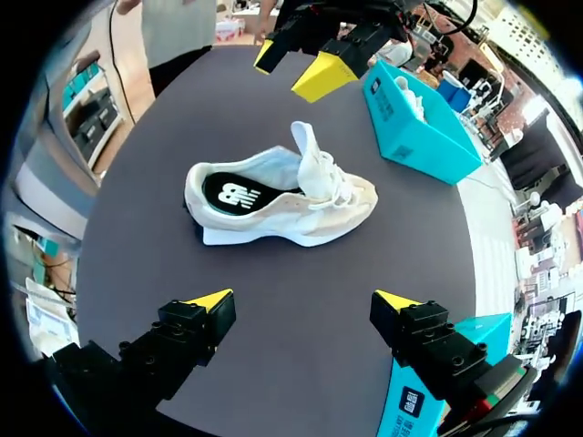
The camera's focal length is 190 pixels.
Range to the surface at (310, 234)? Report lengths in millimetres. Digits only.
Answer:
270
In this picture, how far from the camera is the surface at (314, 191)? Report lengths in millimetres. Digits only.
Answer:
213
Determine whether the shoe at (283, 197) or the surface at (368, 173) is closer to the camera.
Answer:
shoe at (283, 197)
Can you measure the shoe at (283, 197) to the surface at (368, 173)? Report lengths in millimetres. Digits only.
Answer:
259
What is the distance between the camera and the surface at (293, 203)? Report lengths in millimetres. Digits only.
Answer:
206
